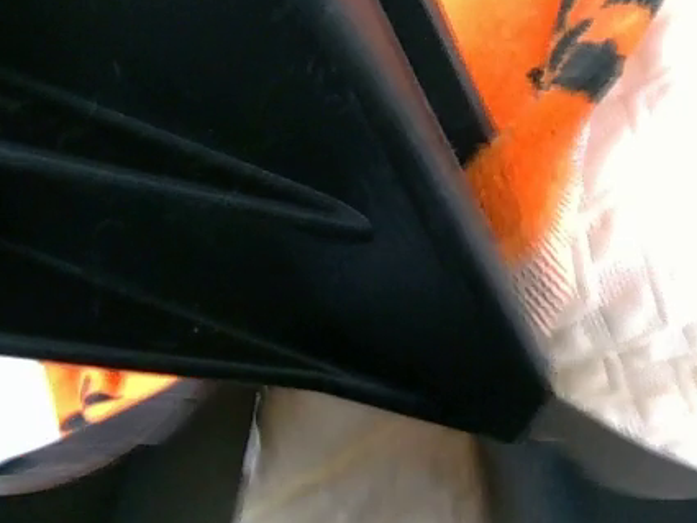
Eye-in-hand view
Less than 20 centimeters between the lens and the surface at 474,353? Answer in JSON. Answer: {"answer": true}
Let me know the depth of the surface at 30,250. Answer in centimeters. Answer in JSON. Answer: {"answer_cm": 7.9}
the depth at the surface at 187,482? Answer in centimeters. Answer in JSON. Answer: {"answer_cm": 10.0}
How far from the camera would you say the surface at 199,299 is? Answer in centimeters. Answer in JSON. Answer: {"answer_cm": 8.1}
